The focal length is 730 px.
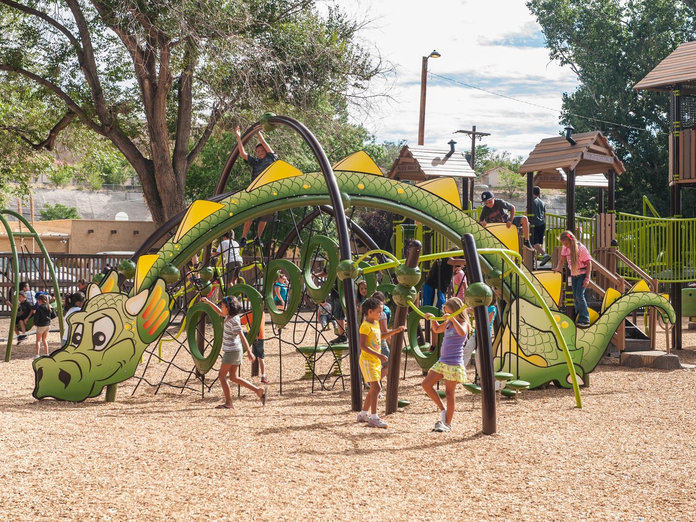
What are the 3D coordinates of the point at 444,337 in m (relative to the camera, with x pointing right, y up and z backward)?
(0.90, -0.72, -6.88)

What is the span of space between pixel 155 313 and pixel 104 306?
58 cm

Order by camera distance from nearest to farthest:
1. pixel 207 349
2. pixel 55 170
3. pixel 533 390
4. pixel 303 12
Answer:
pixel 533 390, pixel 207 349, pixel 303 12, pixel 55 170

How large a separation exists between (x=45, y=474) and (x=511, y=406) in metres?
5.00

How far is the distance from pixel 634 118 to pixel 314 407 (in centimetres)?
2920

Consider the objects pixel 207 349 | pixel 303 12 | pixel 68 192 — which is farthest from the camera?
pixel 68 192

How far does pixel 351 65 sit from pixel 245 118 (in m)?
2.95

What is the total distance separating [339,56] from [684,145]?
26.3ft

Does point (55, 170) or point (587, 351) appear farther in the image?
point (55, 170)

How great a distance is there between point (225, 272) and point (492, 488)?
256 inches

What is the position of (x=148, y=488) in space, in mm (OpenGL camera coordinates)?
(-1361, -1552, -4964)

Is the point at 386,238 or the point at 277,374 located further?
the point at 386,238

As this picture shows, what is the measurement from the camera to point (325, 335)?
16.5m

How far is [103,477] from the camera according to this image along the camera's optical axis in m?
5.20

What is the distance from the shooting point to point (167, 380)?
9928 millimetres

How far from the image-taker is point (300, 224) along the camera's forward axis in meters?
11.1

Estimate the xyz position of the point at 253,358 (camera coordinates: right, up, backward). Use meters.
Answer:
(-1.05, -1.08, -8.07)

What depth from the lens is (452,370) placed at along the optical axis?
6.66m

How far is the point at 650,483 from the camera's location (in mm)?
5268

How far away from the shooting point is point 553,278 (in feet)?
30.4

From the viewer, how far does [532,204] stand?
45.9 feet

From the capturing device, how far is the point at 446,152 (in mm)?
17425

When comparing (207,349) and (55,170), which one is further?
(55,170)
